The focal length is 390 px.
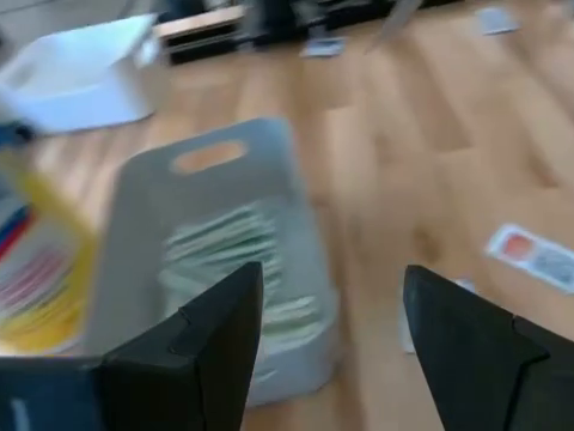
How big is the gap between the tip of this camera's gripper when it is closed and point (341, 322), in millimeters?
169

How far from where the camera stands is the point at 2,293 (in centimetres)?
24.8

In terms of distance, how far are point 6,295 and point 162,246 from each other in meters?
0.112

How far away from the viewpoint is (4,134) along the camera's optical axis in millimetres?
247

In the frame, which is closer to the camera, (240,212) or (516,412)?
(516,412)

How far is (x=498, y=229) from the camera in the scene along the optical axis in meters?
0.283

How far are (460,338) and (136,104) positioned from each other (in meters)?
0.516

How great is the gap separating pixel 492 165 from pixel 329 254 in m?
0.162

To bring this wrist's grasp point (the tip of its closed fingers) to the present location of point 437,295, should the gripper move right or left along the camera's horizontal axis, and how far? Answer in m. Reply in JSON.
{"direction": "right", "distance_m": 0.018}

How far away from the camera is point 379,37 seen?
0.526 meters

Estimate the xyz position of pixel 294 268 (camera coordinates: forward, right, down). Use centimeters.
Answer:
(30.1, 0.6, 4.1)

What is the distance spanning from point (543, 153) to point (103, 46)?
1.894 feet

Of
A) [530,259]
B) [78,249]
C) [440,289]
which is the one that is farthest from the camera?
[78,249]

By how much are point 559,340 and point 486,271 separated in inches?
8.73

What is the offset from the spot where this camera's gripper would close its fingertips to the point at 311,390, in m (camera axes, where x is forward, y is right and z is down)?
(0.130, 0.000, 0.089)

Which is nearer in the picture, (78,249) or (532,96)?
(78,249)

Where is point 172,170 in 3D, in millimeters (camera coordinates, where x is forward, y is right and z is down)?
(331, -96, -38)

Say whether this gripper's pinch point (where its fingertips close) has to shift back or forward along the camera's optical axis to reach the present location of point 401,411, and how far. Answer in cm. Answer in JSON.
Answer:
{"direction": "forward", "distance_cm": 11.2}

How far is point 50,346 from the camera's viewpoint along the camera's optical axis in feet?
0.960

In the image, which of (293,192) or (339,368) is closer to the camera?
(339,368)

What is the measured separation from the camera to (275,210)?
347 mm

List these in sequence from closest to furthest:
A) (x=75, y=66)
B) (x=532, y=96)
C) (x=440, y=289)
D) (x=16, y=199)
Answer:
(x=440, y=289)
(x=16, y=199)
(x=532, y=96)
(x=75, y=66)

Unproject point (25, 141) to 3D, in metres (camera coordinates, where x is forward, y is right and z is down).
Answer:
(0.559, -0.367, -0.104)

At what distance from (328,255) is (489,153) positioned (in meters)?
0.174

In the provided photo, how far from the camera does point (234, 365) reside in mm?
76

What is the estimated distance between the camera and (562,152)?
1.040 feet

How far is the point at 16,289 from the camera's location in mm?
251
